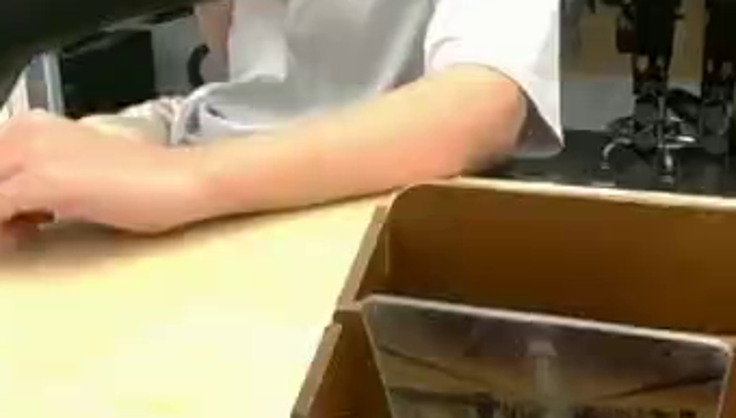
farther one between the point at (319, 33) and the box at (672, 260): point at (319, 33)
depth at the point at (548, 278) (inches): 7.2
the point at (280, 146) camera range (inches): 22.1
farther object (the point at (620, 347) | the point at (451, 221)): point at (451, 221)
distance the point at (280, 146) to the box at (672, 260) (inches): 16.0
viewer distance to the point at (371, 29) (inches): 30.7
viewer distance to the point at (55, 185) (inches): 20.3
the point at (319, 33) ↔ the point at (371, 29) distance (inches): 2.1
